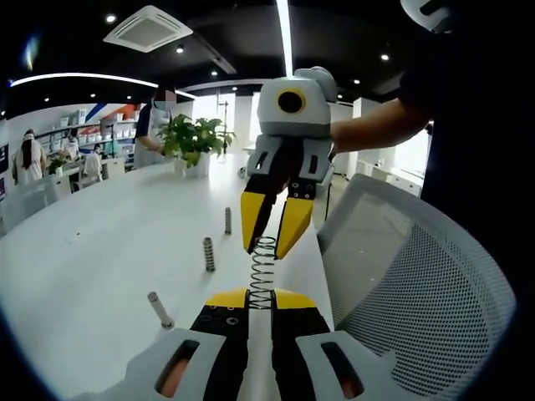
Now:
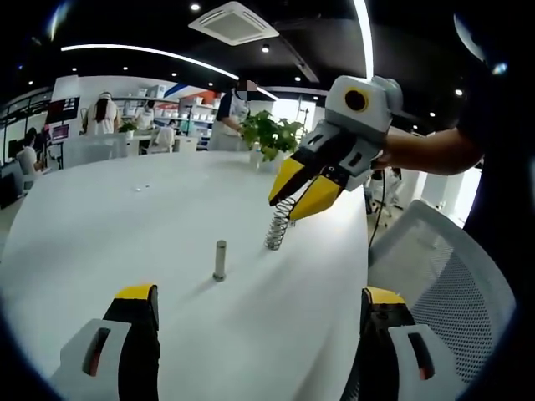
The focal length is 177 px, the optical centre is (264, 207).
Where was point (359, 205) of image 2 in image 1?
hidden
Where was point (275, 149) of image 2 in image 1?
[197, 152]
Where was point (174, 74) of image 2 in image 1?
[93, 95]
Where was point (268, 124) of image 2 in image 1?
[185, 128]
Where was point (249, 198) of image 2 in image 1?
[179, 215]
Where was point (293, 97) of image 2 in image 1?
[211, 92]
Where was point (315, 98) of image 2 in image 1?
[234, 89]
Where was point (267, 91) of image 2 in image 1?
[185, 92]
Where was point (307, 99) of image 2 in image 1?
[225, 92]
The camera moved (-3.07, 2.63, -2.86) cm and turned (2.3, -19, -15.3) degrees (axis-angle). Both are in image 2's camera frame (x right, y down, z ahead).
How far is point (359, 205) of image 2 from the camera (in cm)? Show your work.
Match in image 1: hidden, so can't triangulate
Depth ≈ 69.2 cm
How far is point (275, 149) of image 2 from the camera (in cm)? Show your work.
Match in image 1: (197, 152)
Lens distortion: too large to triangulate
Depth ≈ 87.0 cm
